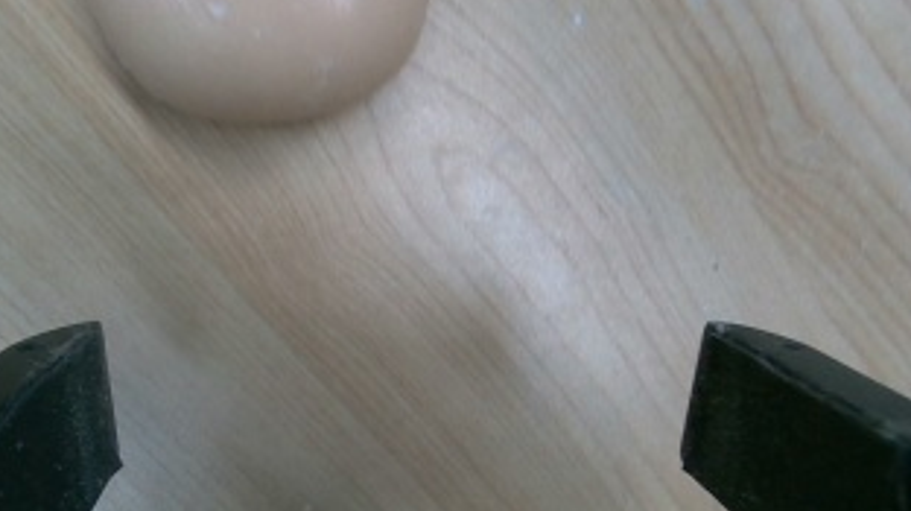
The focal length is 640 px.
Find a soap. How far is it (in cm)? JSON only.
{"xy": [258, 36], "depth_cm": 9.1}
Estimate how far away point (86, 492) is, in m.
0.083
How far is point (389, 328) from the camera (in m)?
0.123
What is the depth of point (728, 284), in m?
0.129
